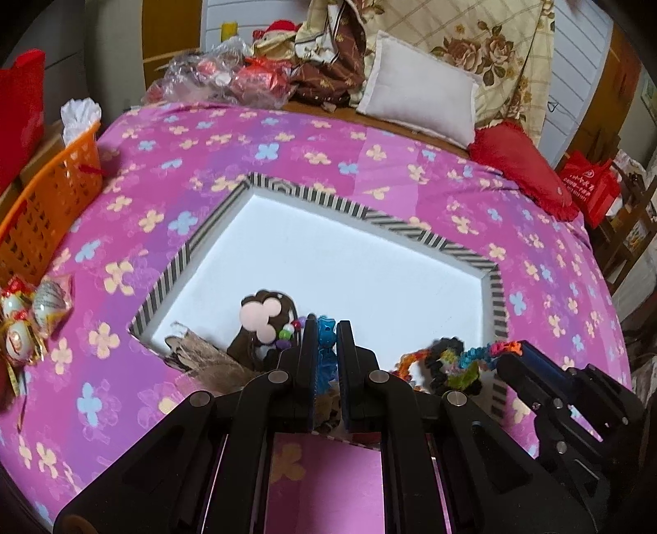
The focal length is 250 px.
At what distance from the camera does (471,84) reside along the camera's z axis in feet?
2.110

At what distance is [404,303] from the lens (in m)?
0.255

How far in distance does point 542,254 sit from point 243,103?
82.1 centimetres

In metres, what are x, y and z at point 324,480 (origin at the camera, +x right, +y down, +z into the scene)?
(0.000, 0.168, 0.149)

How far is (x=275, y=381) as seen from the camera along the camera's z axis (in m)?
0.078

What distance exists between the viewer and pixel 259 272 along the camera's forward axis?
0.819ft

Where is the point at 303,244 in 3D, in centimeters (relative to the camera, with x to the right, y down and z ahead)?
(-2.4, -2.7, 27.8)

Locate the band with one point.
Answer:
(451, 362)

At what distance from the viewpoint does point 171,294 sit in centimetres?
20.7

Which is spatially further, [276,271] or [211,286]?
[276,271]

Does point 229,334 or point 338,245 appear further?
point 338,245

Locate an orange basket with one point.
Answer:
(49, 205)

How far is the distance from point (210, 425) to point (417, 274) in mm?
264

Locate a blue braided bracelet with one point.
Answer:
(327,349)

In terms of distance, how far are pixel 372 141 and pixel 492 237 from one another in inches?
11.89

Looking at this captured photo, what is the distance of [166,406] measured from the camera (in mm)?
160

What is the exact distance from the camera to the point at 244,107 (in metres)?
0.522

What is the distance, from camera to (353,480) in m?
0.151

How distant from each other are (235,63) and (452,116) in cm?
71.2

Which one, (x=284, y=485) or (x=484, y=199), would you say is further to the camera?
(x=484, y=199)
